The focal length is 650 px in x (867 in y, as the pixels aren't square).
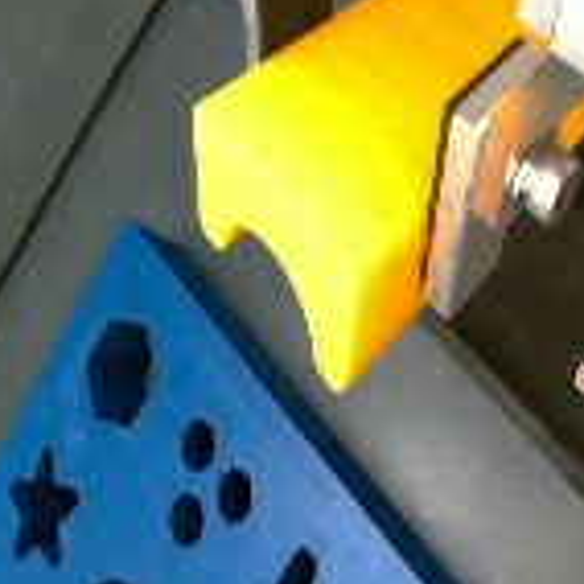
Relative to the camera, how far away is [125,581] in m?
0.309

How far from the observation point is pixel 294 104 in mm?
138

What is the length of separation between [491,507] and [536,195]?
0.694 ft

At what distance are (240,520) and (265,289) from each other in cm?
9.9

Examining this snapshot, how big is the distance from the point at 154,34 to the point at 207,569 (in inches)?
10.08

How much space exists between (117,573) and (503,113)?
10.55 inches

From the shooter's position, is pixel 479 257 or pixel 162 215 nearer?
pixel 479 257

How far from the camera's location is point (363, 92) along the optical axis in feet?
0.465

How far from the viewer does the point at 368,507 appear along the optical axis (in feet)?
0.913

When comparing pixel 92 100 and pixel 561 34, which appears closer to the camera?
pixel 561 34

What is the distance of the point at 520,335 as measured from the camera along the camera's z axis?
29.3 centimetres

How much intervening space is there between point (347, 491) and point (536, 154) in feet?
0.599

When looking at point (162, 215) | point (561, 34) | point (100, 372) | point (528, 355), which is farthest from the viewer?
point (162, 215)

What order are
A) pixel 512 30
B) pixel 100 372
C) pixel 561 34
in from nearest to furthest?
1. pixel 561 34
2. pixel 512 30
3. pixel 100 372

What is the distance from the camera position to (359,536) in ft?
0.876

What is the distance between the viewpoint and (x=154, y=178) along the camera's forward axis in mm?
401

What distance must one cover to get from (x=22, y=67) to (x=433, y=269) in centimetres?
35.4

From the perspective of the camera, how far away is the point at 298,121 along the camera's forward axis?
0.445 ft

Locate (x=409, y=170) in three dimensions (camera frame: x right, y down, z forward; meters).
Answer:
(0.024, -0.018, 0.130)

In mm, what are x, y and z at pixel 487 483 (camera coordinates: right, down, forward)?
(92, 67, 296)

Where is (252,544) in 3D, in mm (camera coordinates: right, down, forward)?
(-17, 84, 285)

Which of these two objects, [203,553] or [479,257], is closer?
[479,257]

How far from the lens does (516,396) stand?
242 millimetres
